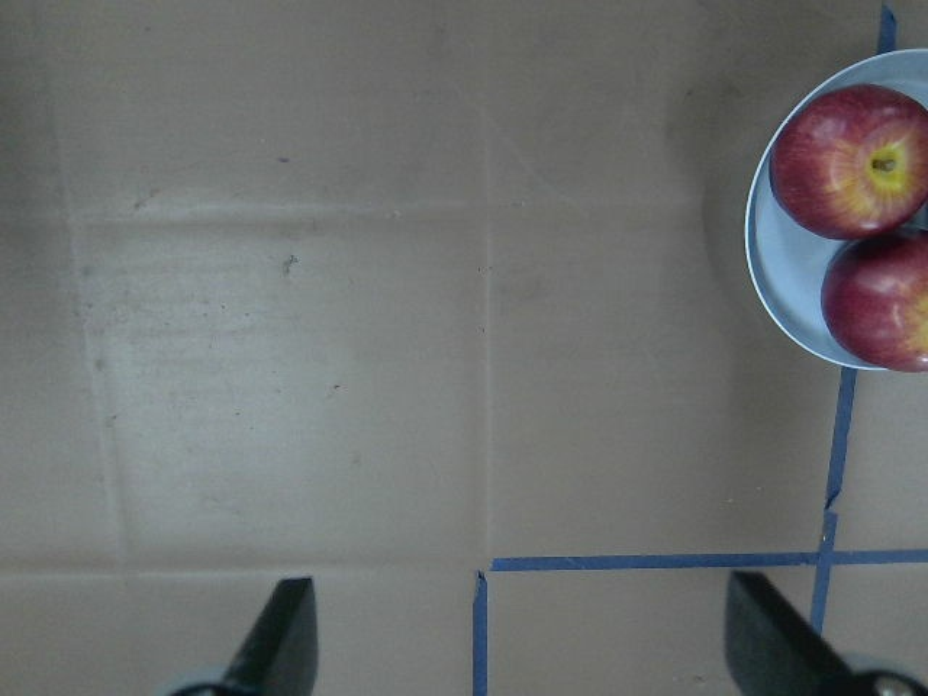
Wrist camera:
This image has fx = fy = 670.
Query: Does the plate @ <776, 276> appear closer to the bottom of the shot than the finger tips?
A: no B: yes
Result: A
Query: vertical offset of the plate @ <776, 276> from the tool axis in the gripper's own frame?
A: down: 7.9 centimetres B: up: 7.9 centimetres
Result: B
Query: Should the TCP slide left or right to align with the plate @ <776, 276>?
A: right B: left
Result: A
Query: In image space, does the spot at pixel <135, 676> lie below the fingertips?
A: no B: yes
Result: B
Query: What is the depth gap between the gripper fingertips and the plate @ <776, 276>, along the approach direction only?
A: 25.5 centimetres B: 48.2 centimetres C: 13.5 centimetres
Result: A
